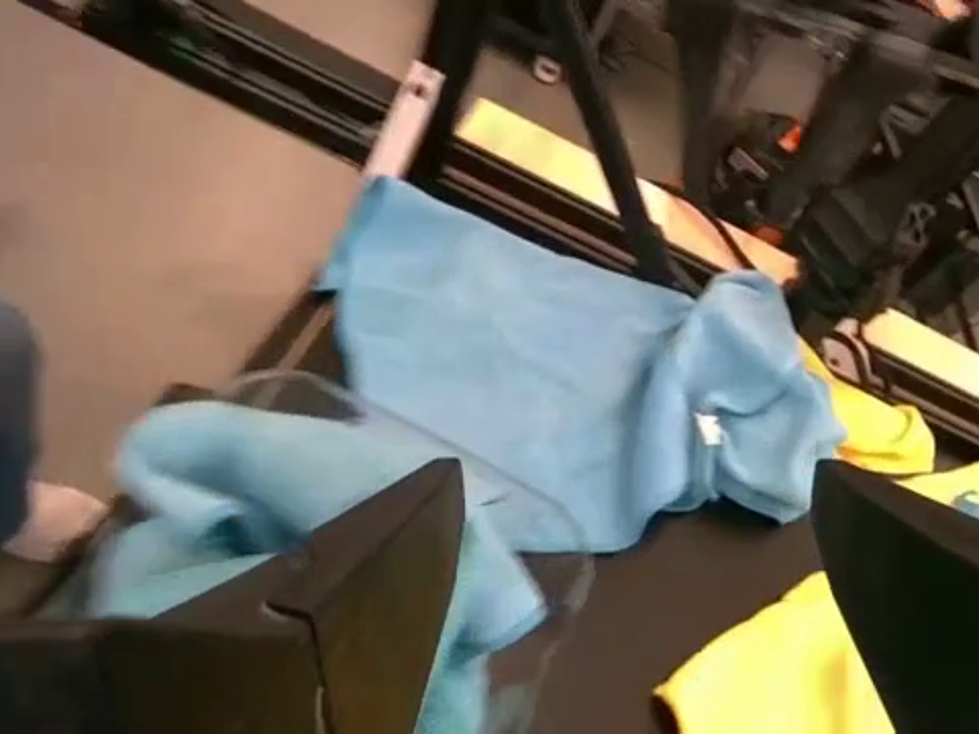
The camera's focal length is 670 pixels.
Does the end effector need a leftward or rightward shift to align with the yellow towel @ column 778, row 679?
Right

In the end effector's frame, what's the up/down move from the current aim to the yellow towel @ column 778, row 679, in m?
0.246m down

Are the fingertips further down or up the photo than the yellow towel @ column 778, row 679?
Up

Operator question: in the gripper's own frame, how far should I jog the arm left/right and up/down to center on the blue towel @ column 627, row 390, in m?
0.026m right / 0.128m down

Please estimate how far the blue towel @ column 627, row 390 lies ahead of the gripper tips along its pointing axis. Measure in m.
0.355m

